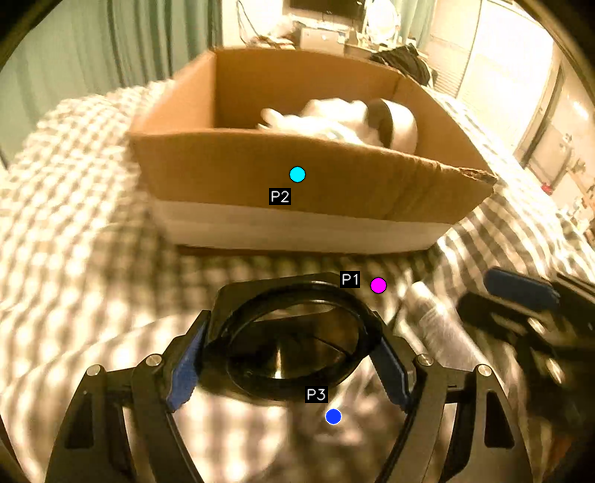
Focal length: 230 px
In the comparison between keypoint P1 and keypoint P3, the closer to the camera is keypoint P3.
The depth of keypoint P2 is 0.092m.
